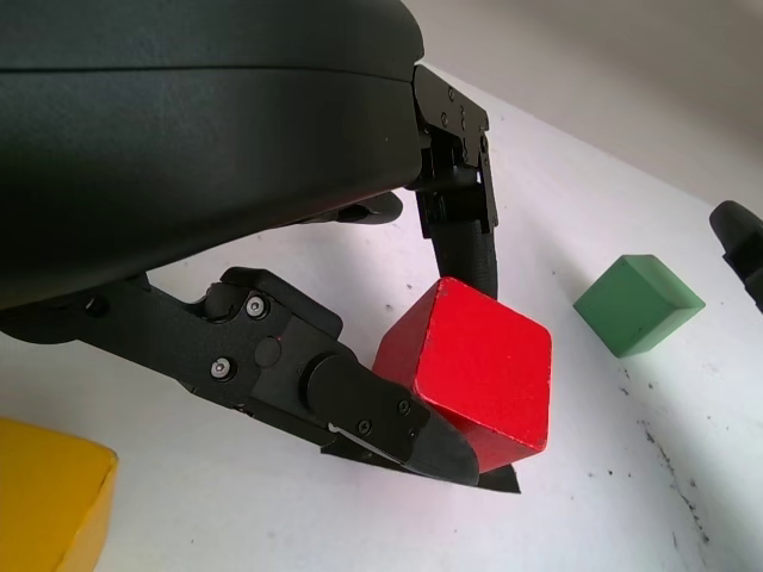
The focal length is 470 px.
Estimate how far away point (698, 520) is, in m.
0.22
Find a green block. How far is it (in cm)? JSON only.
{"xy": [634, 305], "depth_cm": 28.5}
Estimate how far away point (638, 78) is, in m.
0.56
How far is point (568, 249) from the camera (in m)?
0.38
